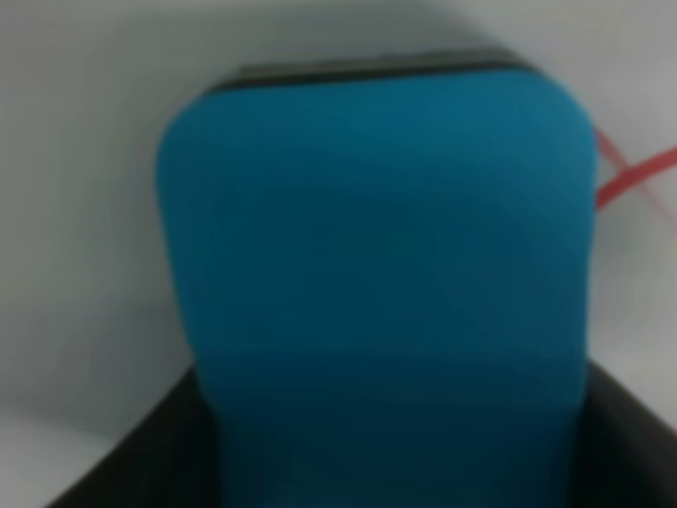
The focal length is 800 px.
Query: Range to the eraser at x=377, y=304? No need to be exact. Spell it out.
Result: Ten centimetres.
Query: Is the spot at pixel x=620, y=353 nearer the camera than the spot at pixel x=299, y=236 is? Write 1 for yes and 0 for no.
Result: 0
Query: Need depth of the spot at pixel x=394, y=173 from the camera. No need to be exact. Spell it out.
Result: Nine centimetres.
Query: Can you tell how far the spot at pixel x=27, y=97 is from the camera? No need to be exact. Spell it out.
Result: Twelve centimetres.
